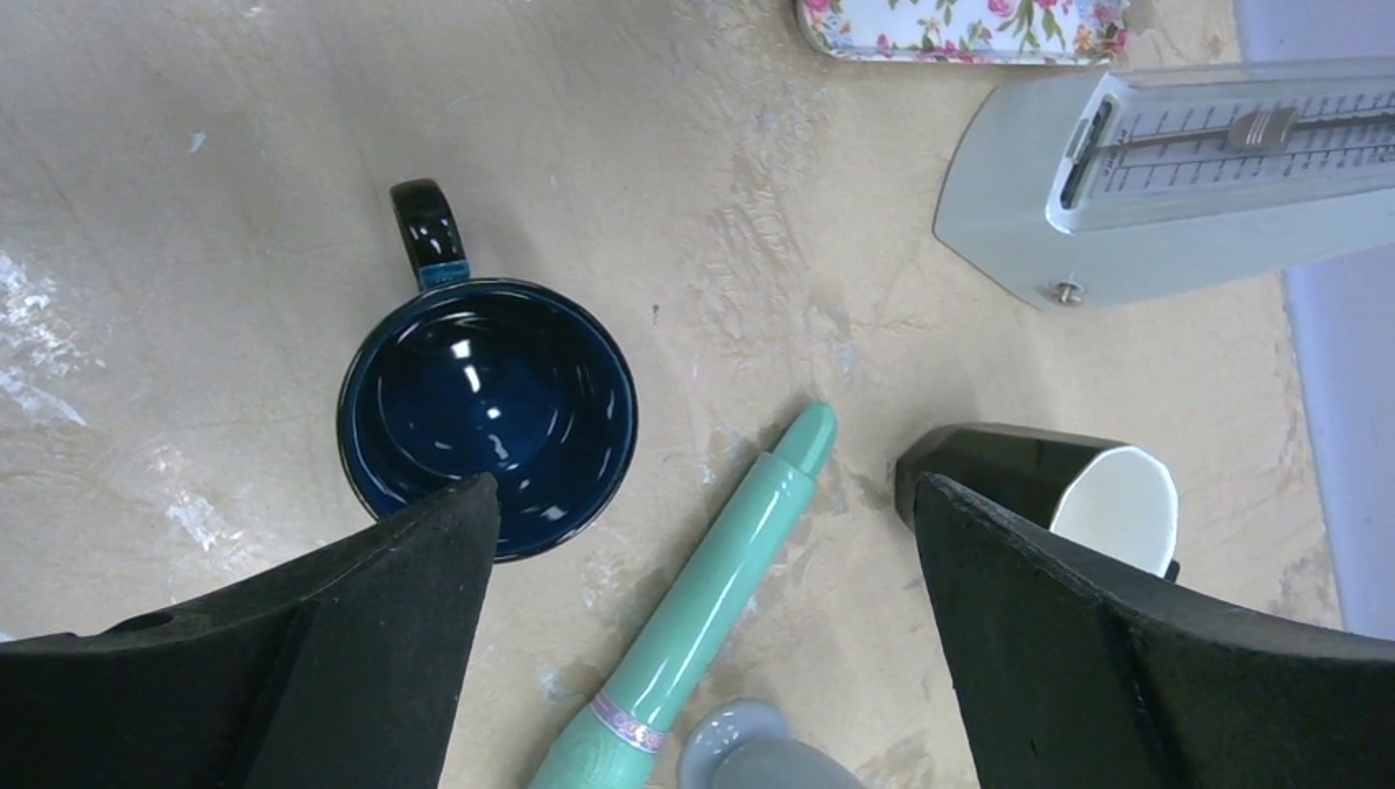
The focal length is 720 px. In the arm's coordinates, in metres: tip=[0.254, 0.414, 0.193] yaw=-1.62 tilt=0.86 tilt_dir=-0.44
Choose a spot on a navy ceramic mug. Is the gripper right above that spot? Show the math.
Navy ceramic mug: pixel (489, 411)
Going straight down, the gripper lands at: (551, 458)
Error right in the picture ≈ -0.021 m
Error up in the picture ≈ 0.017 m
Picture right, in the arm's axes = (cos(yaw), sin(yaw)) = (cos(-1.62), sin(-1.62)) = (-0.049, -0.999)
Picture up, in the arm's axes = (-sin(yaw), cos(yaw)) = (0.999, -0.049)
Move = error right × picture right + error up × picture up = -0.021 × (-0.049, -0.999) + 0.017 × (0.999, -0.049) = (0.018, 0.020) m
Goal = tip + move = (0.254, 0.414) + (0.018, 0.020) = (0.272, 0.434) m
Distance to move = √(0.018² + 0.020²) = 0.027 m
Lined up (within 0.02 m)? 0.027 ≥ 0.02, so no
